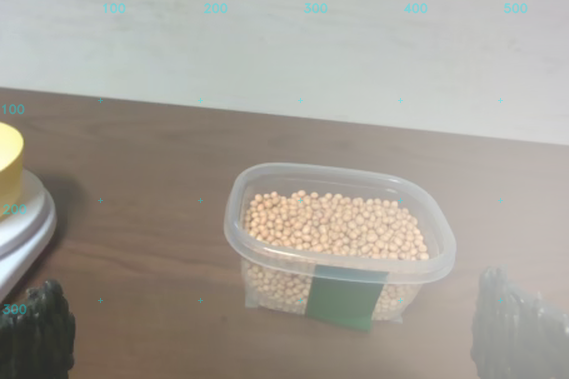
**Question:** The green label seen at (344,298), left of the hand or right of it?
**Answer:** My answer: right.

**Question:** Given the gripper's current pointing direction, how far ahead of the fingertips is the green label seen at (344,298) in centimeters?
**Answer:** Roughly 14.5 cm.

